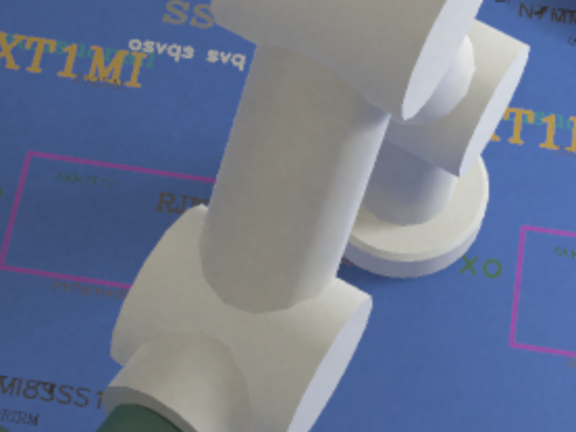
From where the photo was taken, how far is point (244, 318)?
771mm

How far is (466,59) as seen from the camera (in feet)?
2.981

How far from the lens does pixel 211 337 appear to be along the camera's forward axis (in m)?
0.773

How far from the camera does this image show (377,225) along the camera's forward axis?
1113mm

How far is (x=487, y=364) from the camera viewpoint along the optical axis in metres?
1.109

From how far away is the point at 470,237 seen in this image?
44.27 inches

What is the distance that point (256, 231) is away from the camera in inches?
29.75

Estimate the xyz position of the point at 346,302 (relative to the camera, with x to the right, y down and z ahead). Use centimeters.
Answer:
(2.7, 4.1, 78.3)

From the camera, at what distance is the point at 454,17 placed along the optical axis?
0.718 metres

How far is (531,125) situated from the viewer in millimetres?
1190
